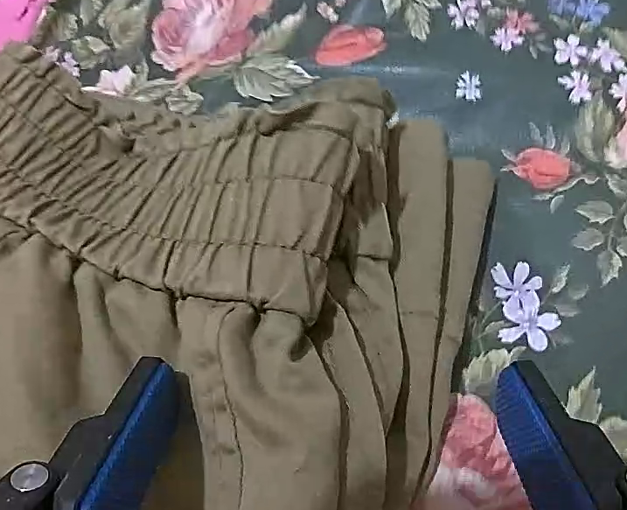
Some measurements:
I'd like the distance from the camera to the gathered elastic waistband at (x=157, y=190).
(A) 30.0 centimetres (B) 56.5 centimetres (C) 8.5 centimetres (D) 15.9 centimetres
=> D
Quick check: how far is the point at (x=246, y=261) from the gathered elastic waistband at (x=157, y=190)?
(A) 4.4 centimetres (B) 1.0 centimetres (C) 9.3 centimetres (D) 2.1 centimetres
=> A
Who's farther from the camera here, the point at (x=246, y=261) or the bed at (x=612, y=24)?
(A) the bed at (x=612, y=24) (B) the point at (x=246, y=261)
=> A
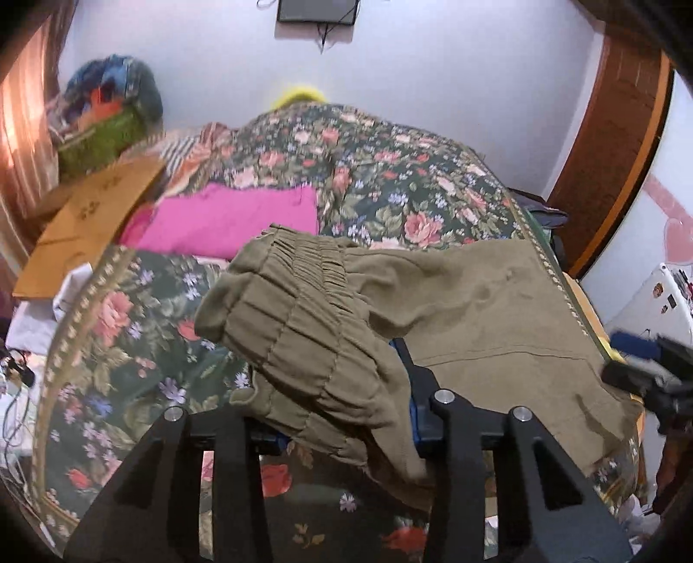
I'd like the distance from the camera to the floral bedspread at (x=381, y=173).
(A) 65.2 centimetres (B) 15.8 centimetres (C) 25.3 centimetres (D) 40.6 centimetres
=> D
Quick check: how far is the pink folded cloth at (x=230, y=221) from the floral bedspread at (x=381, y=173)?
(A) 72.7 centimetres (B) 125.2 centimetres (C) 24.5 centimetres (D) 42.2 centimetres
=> C
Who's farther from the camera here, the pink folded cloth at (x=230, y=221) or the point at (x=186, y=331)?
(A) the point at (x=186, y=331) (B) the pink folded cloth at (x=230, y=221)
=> B
